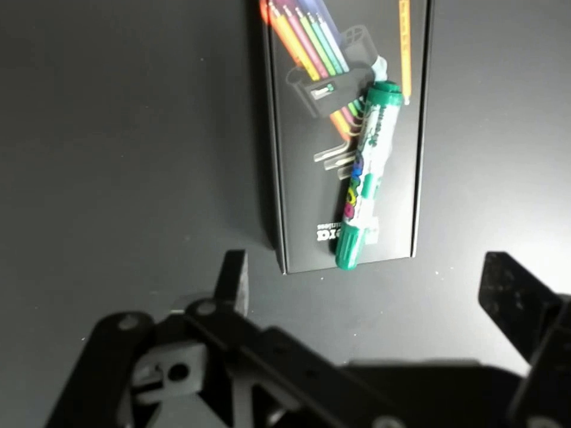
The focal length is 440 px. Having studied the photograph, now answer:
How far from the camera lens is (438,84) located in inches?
11.63

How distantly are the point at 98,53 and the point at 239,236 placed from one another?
0.15 meters

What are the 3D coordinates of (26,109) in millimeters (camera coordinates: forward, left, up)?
(268, 159, 64)

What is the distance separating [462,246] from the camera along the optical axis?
0.35m

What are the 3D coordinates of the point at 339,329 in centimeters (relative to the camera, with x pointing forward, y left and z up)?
(36.4, -4.5, -9.6)

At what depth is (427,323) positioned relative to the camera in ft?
1.23

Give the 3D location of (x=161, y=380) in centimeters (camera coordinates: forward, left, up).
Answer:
(11.2, 3.2, -4.3)

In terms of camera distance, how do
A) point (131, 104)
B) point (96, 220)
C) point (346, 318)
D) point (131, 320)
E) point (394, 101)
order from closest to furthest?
1. point (131, 320)
2. point (394, 101)
3. point (131, 104)
4. point (96, 220)
5. point (346, 318)

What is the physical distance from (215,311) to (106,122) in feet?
0.67

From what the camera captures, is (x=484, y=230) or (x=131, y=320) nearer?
(x=131, y=320)

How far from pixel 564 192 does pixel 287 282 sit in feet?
0.75

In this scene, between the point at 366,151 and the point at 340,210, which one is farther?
the point at 340,210

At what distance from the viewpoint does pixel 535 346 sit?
0.13 metres

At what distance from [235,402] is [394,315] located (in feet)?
0.95

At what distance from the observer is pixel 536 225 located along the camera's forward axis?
0.35 m

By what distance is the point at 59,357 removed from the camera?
0.34 m

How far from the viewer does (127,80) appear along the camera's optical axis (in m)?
0.27

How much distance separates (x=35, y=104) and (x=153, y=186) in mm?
85

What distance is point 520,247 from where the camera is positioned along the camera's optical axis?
356mm

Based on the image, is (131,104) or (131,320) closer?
(131,320)

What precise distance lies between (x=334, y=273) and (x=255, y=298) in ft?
0.21

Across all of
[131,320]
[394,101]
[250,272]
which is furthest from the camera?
[250,272]

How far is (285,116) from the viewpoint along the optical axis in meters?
0.26
